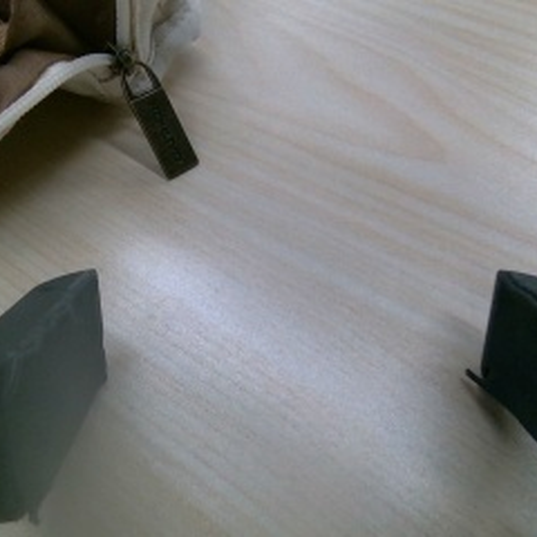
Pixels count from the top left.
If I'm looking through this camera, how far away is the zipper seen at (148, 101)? approximately 12.2 centimetres
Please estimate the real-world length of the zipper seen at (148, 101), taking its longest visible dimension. approximately 3.4 centimetres
